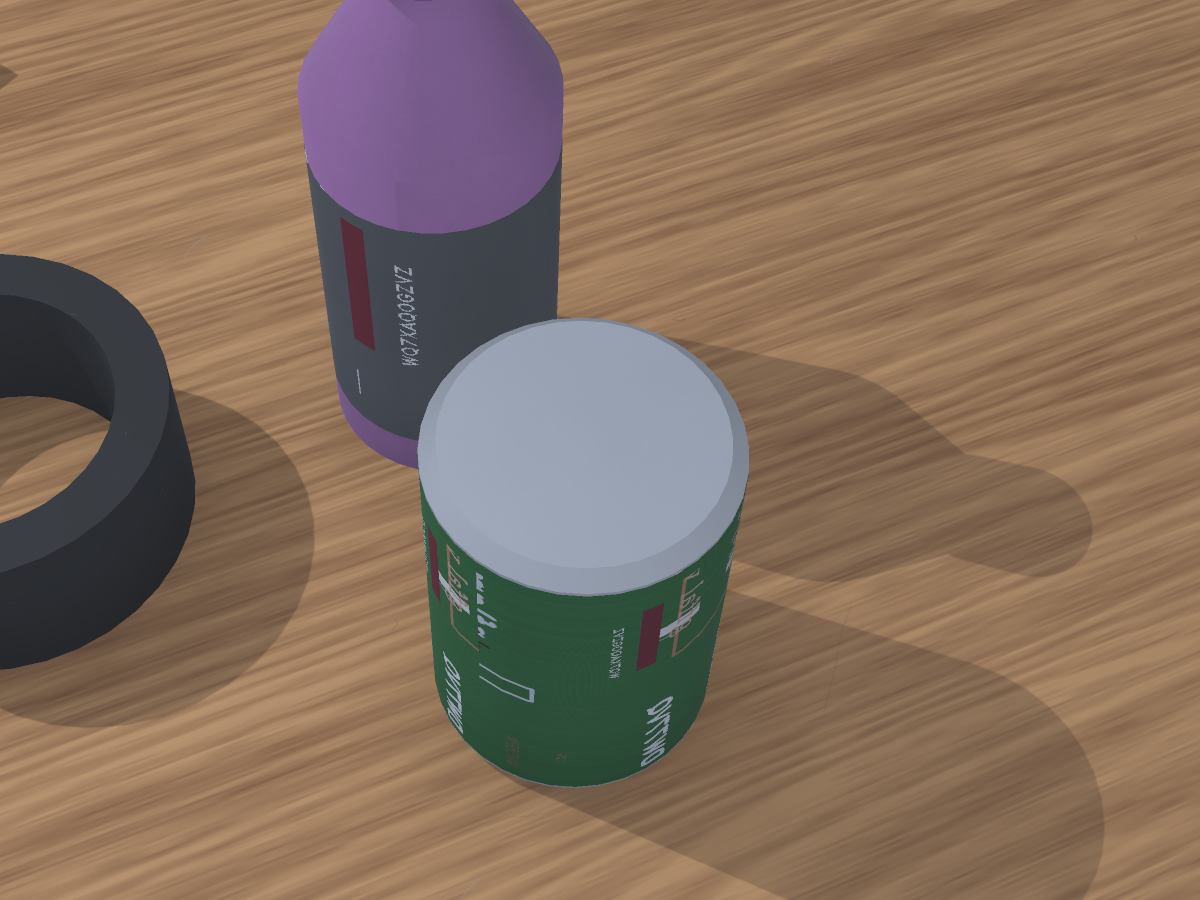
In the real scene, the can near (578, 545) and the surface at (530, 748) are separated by 86 mm, point to point.
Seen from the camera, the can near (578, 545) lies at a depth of 390 mm.
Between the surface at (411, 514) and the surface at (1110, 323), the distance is 225 mm.
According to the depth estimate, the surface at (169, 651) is 495 mm from the camera.
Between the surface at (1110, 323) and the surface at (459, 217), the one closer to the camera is the surface at (459, 217).
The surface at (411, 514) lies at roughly 522 mm from the camera.
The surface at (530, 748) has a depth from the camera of 457 mm.
